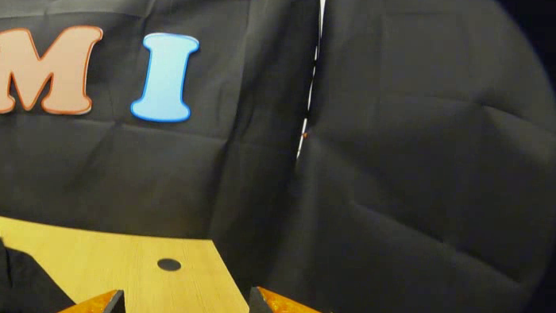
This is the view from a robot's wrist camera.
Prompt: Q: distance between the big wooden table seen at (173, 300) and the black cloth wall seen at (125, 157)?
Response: 42.8 centimeters

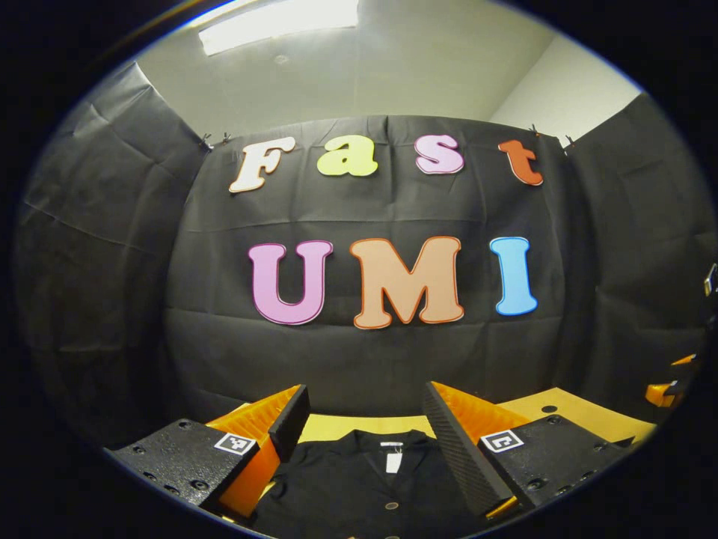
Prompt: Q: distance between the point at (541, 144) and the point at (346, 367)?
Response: 134.1 centimeters

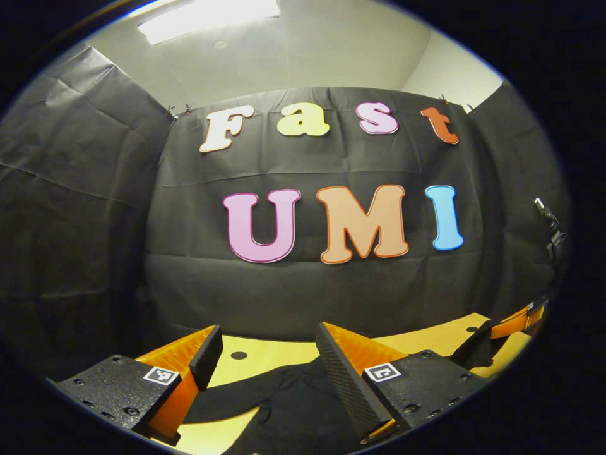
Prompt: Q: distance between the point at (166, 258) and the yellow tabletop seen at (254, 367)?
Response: 62.0 centimeters

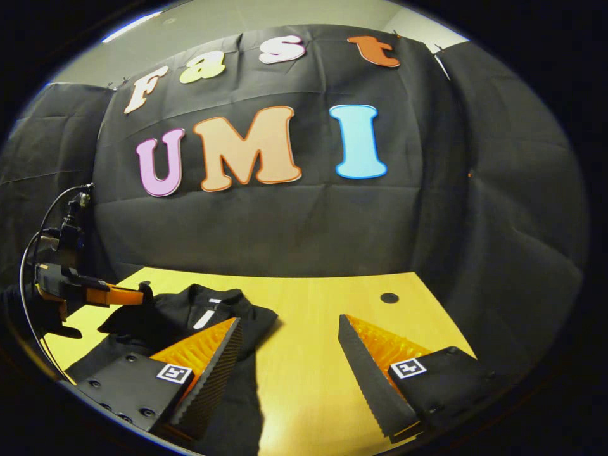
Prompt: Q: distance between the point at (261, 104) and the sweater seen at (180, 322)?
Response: 80.9 centimeters

